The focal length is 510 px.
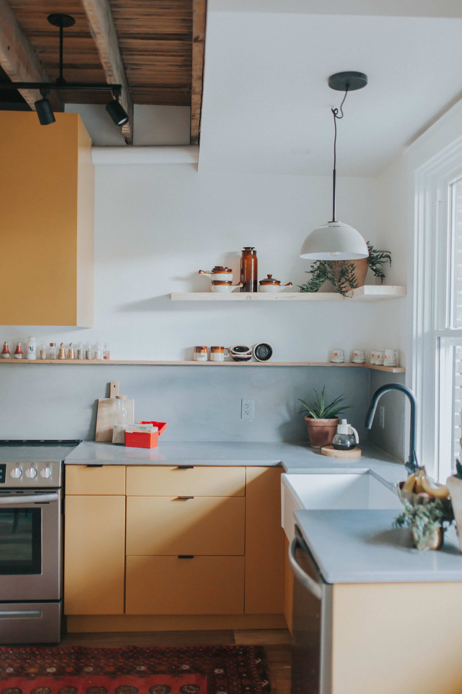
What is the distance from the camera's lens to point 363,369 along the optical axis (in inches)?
127

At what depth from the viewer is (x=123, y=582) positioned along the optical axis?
2.63 metres

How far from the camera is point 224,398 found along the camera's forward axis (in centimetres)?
317

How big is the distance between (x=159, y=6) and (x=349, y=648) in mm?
2515

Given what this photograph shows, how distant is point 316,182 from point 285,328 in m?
0.94

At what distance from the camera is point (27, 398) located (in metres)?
3.12

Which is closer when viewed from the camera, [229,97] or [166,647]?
[229,97]

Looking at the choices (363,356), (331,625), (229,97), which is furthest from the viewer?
(363,356)

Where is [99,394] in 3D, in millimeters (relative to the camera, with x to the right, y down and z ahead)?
(-805, 293, 3145)

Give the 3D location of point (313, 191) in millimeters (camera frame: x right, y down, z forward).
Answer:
(523, -976, 3230)

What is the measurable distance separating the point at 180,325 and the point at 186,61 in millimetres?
1458

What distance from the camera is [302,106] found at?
86.4 inches

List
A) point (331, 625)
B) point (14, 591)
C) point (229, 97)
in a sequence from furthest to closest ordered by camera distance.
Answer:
point (14, 591), point (229, 97), point (331, 625)

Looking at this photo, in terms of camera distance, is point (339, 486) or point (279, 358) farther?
point (279, 358)

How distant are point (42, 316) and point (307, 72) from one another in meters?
1.78

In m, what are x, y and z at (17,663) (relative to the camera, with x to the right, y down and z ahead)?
(-1.00, 1.48, 2.40)

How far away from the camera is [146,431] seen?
289 centimetres

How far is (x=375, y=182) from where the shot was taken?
3.24 m

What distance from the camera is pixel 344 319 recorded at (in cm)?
326

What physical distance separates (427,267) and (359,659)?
1812mm

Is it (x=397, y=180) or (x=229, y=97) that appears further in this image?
(x=397, y=180)

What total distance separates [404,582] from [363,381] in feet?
6.39

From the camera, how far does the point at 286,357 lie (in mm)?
3238
